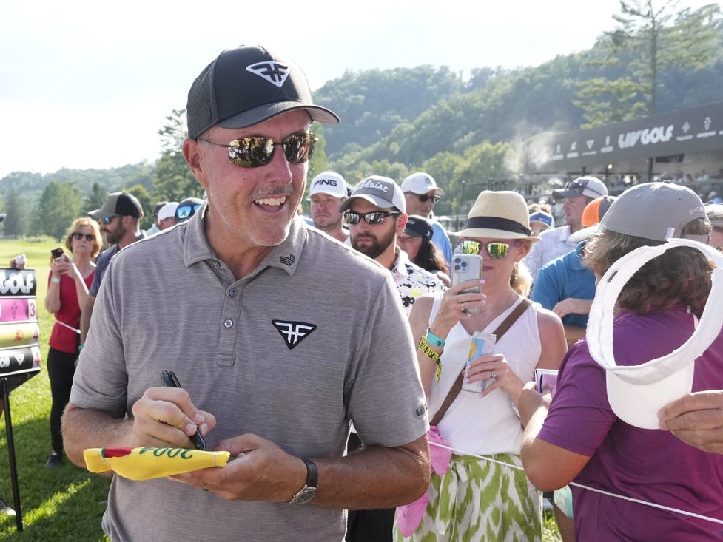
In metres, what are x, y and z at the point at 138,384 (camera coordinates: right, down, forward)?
(-0.65, 0.33, 1.83)

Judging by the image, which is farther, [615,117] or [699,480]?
[615,117]

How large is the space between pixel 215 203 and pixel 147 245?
10.9 inches

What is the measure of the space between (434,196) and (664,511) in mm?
4988

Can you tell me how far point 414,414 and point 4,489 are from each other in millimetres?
5713

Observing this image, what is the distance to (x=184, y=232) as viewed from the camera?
200 cm

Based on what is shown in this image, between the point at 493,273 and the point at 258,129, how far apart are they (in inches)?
74.9

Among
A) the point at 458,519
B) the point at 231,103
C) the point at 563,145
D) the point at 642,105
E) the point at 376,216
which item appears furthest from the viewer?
the point at 642,105

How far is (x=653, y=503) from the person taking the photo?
190cm

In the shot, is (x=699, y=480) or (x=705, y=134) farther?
(x=705, y=134)

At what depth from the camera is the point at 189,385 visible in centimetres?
176

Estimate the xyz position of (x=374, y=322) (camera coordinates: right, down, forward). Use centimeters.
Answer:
(4, 15, 179)

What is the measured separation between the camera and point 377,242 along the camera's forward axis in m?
4.35

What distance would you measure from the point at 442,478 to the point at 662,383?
5.43ft

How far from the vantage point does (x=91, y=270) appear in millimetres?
6447

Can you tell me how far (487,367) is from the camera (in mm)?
2874

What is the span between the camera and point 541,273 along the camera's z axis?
4685mm

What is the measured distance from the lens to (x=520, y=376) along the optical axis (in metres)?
3.08

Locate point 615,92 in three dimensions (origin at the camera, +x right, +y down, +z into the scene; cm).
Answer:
(2245, -1583, 5466)

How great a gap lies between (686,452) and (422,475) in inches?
31.8

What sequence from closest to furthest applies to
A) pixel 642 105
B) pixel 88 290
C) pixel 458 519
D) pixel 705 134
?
pixel 458 519 < pixel 88 290 < pixel 705 134 < pixel 642 105

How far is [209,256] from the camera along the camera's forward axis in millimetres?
1858

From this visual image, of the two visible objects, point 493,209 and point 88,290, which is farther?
point 88,290
